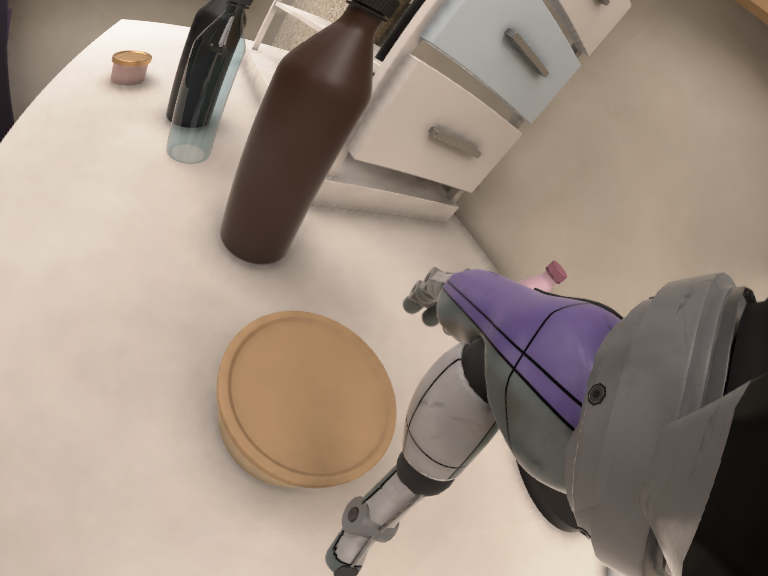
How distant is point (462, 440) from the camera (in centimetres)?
8.4

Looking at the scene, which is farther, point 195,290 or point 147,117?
point 147,117

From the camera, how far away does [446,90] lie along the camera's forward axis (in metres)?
0.29

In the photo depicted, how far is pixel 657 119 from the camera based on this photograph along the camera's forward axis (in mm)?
308

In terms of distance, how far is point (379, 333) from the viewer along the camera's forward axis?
11.92 inches

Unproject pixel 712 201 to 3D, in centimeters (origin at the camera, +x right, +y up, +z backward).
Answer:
(46.4, 12.2, -26.6)

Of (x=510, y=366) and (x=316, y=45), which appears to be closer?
(x=510, y=366)

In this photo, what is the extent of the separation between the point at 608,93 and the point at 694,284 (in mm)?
545

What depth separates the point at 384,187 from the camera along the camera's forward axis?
42.0 cm

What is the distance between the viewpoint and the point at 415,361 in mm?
304

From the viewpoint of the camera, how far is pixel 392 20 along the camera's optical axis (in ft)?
2.21

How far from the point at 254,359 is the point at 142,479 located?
107 mm

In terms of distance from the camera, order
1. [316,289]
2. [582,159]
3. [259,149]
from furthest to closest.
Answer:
[582,159]
[316,289]
[259,149]

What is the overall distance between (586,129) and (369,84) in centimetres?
41.9

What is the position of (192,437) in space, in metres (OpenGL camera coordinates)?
(-0.119, -0.093, -0.158)

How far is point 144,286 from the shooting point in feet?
0.64

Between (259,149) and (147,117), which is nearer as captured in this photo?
(259,149)

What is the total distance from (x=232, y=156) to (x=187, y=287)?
218 mm

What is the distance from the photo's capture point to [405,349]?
0.31m

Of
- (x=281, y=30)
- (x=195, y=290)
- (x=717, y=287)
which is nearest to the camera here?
(x=717, y=287)

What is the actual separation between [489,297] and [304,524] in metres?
0.18

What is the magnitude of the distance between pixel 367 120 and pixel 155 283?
0.26 m

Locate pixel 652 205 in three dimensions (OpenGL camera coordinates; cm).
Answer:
(39.4, 12.1, -34.1)
